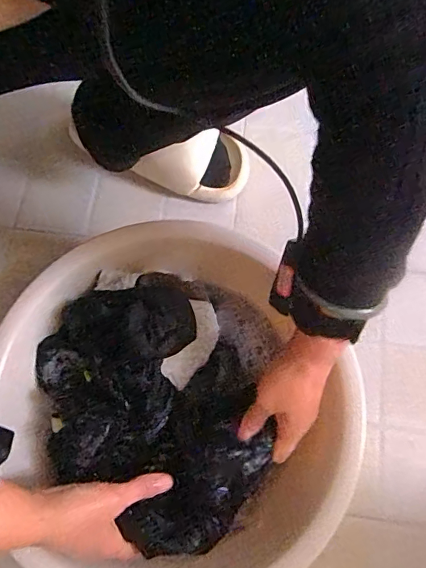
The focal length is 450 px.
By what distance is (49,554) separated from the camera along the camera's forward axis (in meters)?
0.405

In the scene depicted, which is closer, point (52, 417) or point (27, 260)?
point (52, 417)

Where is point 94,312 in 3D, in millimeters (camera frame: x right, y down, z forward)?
(-125, 30, 478)

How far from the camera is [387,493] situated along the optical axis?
528mm

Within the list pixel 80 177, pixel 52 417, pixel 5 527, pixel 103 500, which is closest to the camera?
pixel 5 527

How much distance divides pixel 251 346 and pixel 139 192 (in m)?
0.277

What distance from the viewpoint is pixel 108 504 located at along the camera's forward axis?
38.5 cm

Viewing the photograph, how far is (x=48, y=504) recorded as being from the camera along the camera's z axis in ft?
1.133

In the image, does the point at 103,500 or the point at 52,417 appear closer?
the point at 103,500

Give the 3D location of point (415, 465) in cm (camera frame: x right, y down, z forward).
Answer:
(24.0, 21.5, 53.6)

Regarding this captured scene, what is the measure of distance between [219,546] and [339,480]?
13.2 cm

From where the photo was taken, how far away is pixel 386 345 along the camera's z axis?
58.4 centimetres

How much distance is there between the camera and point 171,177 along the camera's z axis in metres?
0.612

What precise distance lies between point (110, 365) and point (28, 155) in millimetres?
358

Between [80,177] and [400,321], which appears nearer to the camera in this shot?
[400,321]

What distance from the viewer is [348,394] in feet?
1.451

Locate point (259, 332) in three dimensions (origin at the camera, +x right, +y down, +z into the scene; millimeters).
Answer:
(55, 58, 539)

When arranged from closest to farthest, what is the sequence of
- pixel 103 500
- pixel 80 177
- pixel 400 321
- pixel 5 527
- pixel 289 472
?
pixel 5 527
pixel 103 500
pixel 289 472
pixel 400 321
pixel 80 177

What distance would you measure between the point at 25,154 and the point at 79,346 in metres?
0.323

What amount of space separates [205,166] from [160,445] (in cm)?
35.1

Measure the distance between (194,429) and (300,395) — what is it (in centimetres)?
14.3

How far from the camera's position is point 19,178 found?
2.117 ft

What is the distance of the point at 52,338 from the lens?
50.2 centimetres
